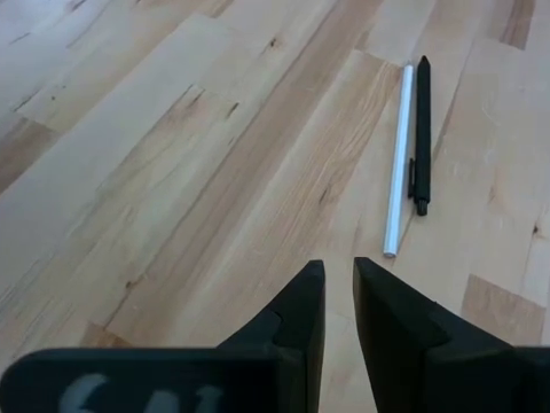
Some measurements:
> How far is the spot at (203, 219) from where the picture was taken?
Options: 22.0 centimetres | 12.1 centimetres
22.0 centimetres
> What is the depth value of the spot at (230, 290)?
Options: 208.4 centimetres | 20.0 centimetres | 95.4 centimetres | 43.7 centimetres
20.0 centimetres
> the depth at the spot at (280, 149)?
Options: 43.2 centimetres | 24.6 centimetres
24.6 centimetres
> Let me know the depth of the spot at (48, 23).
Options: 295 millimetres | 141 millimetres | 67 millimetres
295 millimetres
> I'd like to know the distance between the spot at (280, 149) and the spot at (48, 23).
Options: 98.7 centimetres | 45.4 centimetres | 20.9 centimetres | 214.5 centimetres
20.9 centimetres
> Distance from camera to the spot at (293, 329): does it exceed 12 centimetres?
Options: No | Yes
No
